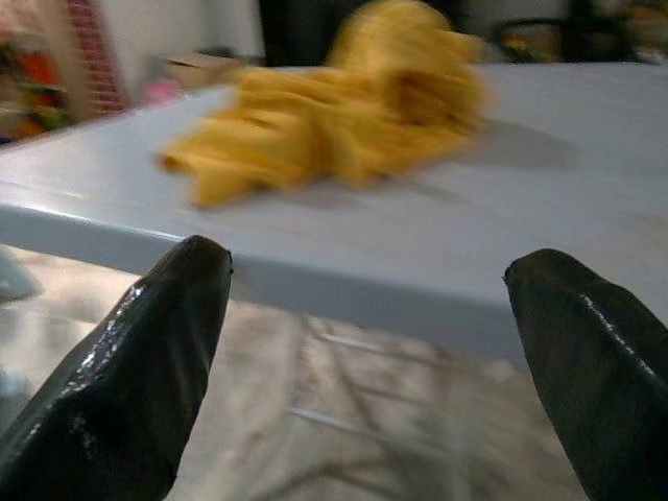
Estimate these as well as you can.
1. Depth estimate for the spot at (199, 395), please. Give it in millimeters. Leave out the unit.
82
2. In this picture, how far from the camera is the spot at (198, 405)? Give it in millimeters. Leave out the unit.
83
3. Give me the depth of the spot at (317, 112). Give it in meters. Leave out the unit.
0.287
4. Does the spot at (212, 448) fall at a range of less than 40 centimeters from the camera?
no
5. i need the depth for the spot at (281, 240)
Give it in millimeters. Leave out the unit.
232
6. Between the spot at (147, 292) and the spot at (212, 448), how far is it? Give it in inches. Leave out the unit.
39.0
